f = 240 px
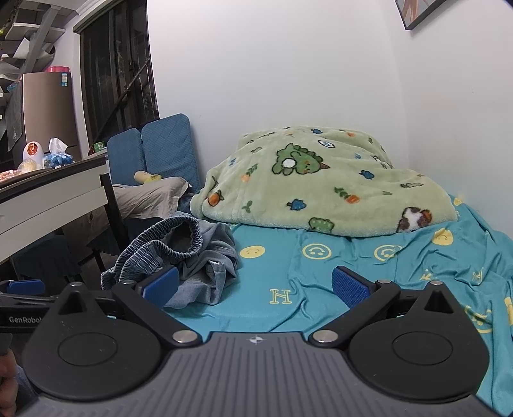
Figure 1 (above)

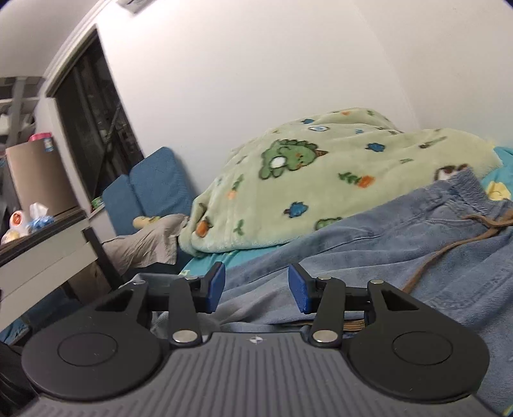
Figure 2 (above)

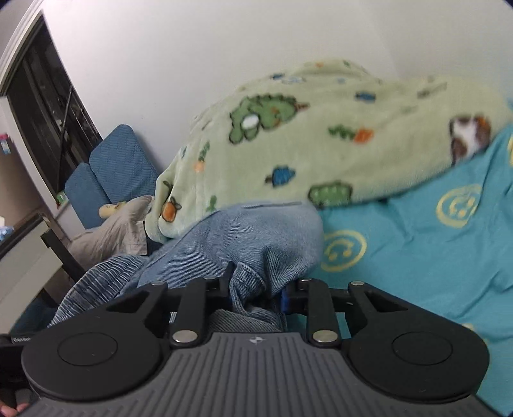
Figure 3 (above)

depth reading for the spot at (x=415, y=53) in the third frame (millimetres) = 605
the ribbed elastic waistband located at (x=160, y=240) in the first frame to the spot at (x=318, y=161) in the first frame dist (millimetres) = 573
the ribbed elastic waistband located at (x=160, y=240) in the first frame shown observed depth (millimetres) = 429
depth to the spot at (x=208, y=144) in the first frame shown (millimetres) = 1358
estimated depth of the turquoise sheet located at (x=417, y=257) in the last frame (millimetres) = 221
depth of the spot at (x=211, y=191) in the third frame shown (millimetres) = 496
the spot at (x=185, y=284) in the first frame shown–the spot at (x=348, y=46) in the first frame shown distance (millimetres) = 1344
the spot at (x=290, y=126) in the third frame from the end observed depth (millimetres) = 1174
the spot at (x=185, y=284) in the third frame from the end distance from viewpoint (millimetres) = 416
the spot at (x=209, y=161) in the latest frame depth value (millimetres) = 527
